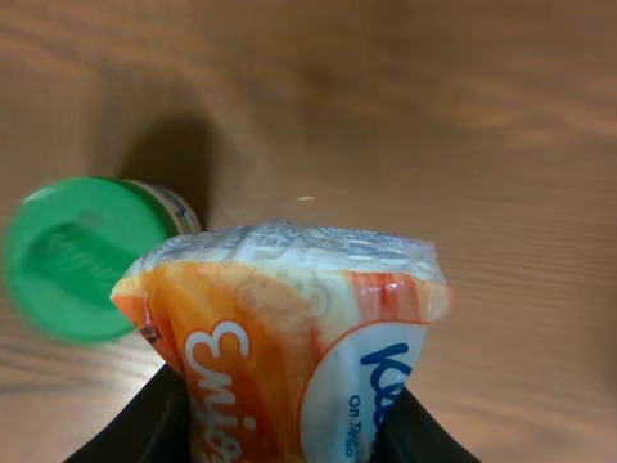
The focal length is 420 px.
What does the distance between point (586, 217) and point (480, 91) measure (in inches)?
3.80

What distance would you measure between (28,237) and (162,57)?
125mm

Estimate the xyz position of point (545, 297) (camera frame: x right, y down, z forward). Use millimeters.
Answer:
(139, 39, 254)

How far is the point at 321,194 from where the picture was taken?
0.774ft

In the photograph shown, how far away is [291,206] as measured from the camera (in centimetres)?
23.5

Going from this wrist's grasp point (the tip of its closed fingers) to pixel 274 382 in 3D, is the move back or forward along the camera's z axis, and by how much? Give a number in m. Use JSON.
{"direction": "back", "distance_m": 0.026}

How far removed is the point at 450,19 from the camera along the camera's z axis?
23.3 cm

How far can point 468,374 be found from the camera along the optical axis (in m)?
0.26

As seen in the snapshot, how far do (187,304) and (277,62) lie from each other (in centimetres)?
18.8

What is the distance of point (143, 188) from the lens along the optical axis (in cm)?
16.5

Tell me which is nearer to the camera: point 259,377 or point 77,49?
point 259,377

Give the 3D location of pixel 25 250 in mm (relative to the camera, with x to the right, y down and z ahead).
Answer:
(-104, 7, 145)

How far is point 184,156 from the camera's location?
8.93 inches

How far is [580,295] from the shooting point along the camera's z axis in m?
0.26

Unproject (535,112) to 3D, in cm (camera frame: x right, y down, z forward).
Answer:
(12.7, -6.7, 24.2)

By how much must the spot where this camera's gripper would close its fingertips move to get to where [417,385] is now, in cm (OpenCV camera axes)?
(7.2, 5.8, 15.8)

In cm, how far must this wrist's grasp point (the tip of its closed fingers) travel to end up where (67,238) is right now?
10.0

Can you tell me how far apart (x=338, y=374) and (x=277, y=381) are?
0.01 metres

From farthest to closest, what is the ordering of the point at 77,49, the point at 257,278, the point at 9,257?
the point at 77,49 > the point at 9,257 > the point at 257,278

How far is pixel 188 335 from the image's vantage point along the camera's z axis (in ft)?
0.23

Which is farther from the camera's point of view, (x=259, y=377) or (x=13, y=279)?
(x=13, y=279)

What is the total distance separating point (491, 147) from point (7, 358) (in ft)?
0.99

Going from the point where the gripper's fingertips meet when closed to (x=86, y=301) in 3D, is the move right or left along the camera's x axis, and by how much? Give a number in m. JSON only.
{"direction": "left", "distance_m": 0.075}

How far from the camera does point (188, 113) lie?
0.23 metres

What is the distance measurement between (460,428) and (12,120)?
1.031 ft

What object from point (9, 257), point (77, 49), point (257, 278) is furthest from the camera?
point (77, 49)

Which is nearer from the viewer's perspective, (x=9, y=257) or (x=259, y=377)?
(x=259, y=377)
